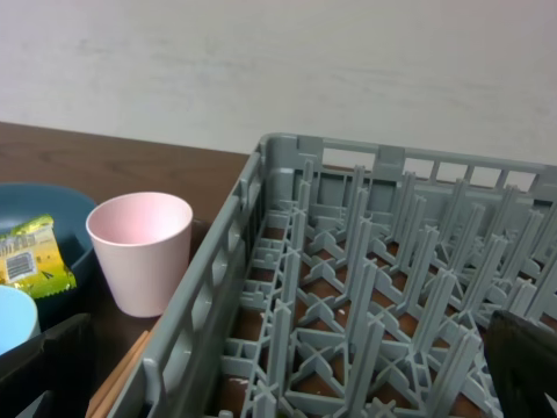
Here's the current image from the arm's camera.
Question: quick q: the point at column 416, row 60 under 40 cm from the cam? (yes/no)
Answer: no

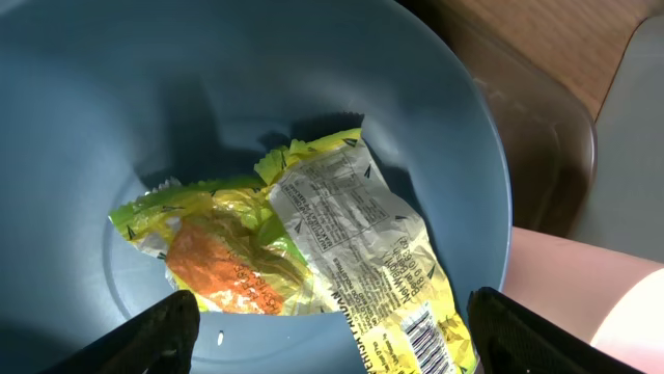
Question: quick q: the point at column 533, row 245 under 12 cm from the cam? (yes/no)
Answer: no

